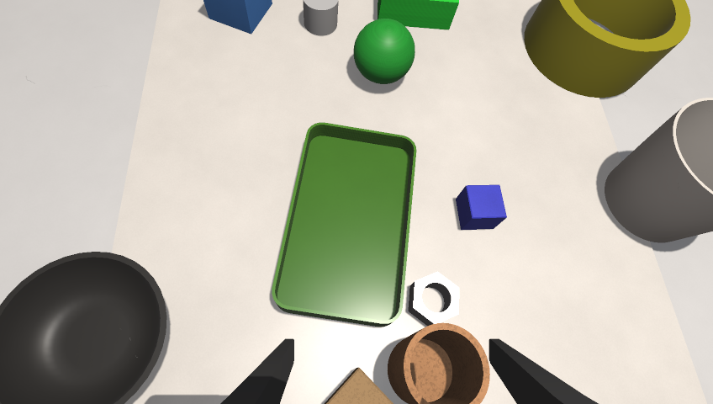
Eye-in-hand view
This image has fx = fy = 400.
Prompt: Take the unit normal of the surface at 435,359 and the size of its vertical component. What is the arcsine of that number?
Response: Approximately 90°.

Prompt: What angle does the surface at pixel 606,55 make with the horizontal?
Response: Approximately 90°.

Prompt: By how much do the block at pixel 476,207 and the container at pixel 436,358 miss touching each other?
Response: Approximately 2.7 inches.

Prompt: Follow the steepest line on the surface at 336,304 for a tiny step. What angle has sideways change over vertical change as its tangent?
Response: Approximately 90°.

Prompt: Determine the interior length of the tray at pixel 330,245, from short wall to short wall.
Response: Approximately 4.6 inches.

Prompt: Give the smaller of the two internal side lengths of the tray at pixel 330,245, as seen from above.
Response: Approximately 2.7 inches.

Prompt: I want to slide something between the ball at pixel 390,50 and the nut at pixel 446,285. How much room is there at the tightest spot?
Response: Approximately 5.3 inches.

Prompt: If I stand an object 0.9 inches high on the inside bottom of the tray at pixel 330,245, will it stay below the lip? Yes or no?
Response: No.

